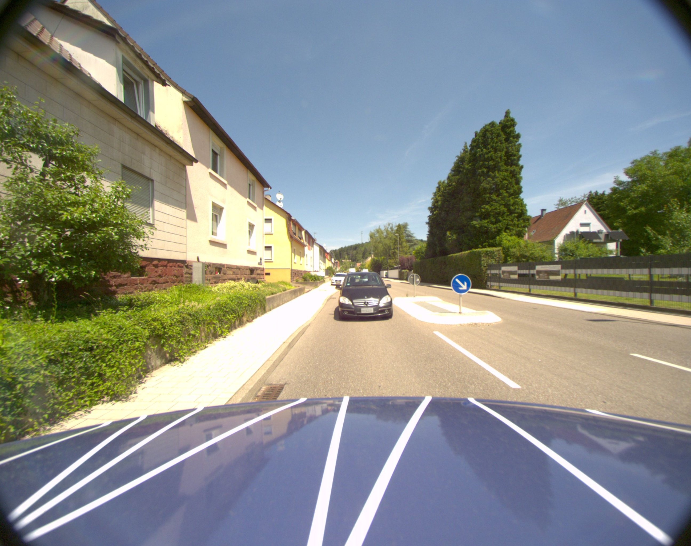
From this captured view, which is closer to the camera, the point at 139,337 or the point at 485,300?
the point at 139,337

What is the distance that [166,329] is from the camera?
382 cm

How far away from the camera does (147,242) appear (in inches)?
178

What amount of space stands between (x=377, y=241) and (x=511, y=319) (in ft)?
186

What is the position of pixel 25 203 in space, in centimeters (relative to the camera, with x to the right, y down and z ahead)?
(-465, -104, 351)

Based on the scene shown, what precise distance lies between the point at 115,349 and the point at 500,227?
72.3 ft

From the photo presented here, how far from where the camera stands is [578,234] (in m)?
26.9

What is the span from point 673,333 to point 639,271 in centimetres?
317

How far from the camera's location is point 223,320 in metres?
5.46

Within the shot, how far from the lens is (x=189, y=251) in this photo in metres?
8.90

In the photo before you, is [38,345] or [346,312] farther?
[346,312]

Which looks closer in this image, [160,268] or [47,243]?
[47,243]

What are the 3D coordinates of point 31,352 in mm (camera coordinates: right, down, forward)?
(-3571, 866, 2749)

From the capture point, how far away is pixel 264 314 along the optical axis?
834cm

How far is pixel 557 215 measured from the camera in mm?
31458

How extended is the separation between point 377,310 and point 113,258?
6.58 meters

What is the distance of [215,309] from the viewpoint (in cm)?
573

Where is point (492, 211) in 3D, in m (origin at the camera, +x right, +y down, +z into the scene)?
(11.43, -5.04, 19.09)

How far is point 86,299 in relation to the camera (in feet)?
15.8

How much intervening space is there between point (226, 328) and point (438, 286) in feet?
70.5

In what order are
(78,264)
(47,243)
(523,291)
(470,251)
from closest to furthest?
(47,243)
(78,264)
(523,291)
(470,251)

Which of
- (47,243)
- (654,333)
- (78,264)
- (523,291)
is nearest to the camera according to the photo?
(47,243)

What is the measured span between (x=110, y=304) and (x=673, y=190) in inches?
1902
